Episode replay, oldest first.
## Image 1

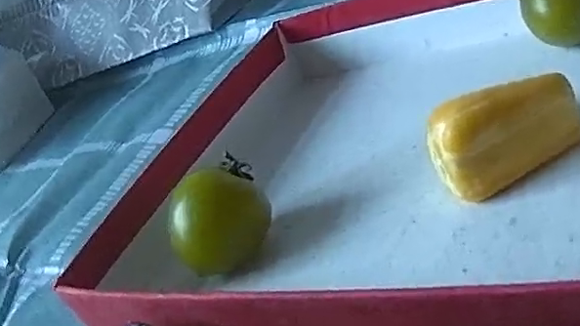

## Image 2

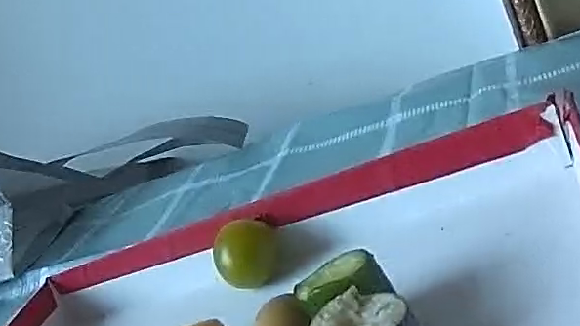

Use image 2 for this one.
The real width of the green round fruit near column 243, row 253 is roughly 34 mm.
